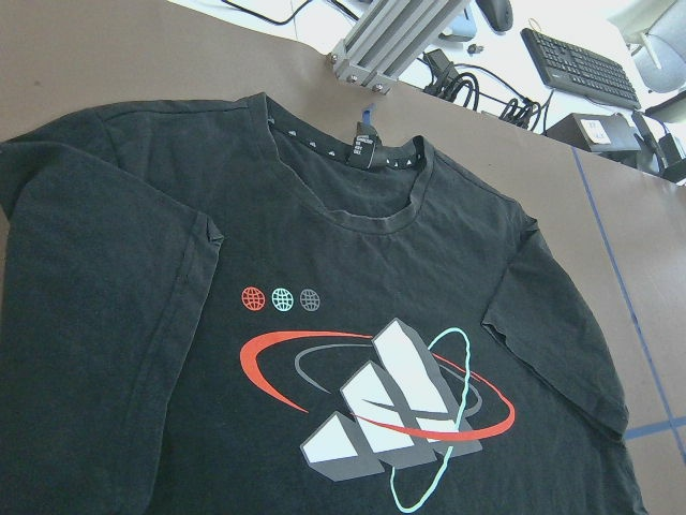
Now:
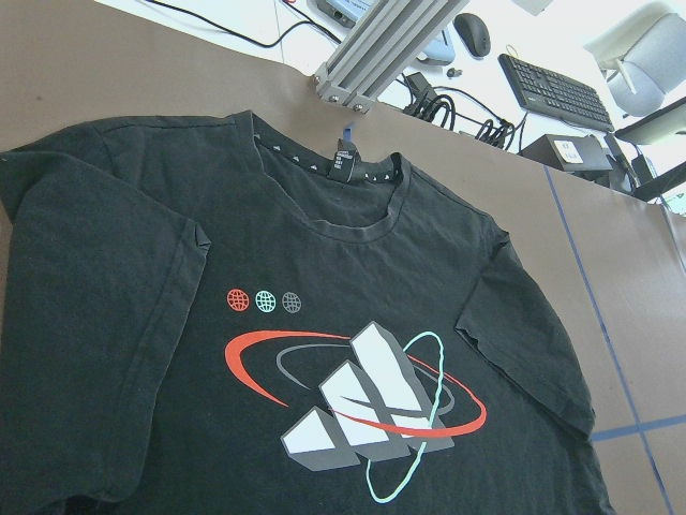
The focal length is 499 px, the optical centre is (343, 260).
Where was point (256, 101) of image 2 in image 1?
[270, 82]
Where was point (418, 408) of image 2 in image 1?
[444, 410]
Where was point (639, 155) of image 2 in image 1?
[666, 133]
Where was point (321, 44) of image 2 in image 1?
[336, 20]
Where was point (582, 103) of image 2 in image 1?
[608, 79]
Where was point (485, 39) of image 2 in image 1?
[507, 12]
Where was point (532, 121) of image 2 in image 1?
[557, 100]
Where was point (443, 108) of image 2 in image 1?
[465, 87]
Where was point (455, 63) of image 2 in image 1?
[476, 39]
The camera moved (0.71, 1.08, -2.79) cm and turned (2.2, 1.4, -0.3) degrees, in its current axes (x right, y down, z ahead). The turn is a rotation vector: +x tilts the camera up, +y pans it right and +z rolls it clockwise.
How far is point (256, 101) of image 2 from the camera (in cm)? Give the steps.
In image 1: (270, 82)
Lens distortion: small
Corrected for the turn = (270, 82) rotated by (-2.2, -1.4, 0.3) degrees = (259, 102)
Parallax in x = 259 − 256 = 3 px, too small to triangulate
Estimated depth ≈ 48.1 cm
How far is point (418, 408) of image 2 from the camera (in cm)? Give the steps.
In image 1: (444, 410)
Lens distortion: small
Corrected for the turn = (444, 410) rotated by (-2.2, -1.4, 0.3) degrees = (432, 431)
Parallax in y = 431 − 408 = 23 px
Pixels from centre = 431 − 260 = 171 px
Depth = (focal length × move down − pixels from centre × move ahead) ÷ parallax = (499 × 1.08 − 171 × (-2.79)) ÷ 23 = (538.92 − (-477.09)) ÷ 23 = 1016.01 ÷ 23 = 44.2 cm
